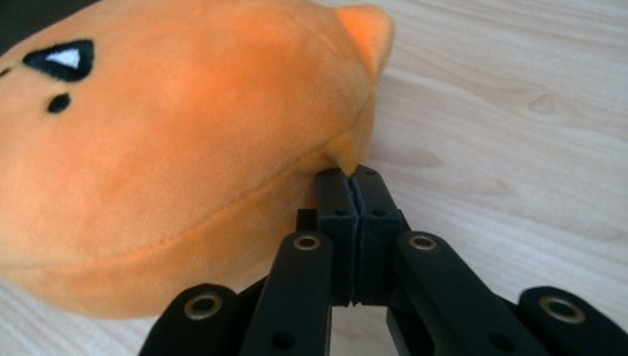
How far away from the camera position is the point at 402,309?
75mm

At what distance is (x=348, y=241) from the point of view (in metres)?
0.080

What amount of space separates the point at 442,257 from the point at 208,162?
3.00 inches

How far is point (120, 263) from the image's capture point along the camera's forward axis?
0.336ft

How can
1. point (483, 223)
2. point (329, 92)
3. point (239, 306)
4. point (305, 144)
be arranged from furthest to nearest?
1. point (483, 223)
2. point (329, 92)
3. point (305, 144)
4. point (239, 306)

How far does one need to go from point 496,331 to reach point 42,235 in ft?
0.387

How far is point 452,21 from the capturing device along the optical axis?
0.686 ft

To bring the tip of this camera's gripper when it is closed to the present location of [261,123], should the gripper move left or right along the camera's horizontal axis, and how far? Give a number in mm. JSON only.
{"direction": "left", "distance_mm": 27}

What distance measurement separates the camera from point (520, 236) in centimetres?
14.8

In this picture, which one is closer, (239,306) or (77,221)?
(239,306)

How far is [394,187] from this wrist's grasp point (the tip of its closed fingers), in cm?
6.1

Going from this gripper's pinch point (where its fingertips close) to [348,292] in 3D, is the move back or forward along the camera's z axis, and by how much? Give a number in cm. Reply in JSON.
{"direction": "back", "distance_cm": 3.0}

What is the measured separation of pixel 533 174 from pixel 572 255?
4.1cm

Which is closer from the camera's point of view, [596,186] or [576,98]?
[596,186]

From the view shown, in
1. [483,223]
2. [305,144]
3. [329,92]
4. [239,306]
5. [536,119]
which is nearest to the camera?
[239,306]

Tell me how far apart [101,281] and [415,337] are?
0.098m

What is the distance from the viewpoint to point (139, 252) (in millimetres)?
102

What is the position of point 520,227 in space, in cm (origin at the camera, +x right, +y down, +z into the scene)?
(9.7, 2.3, 14.9)

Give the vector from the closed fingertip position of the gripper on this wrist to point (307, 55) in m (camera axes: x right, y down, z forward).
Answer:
(-0.011, -0.053, 0.009)

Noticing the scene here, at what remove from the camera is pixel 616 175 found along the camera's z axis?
0.510 feet

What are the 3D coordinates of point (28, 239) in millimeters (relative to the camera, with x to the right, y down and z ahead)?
(-79, 17, 89)

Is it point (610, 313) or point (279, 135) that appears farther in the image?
point (610, 313)

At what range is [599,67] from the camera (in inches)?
7.21

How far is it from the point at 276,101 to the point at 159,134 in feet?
0.133

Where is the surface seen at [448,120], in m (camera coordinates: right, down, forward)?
(0.074, -0.031, 0.177)

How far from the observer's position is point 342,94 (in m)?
0.118

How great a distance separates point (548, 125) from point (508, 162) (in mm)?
33
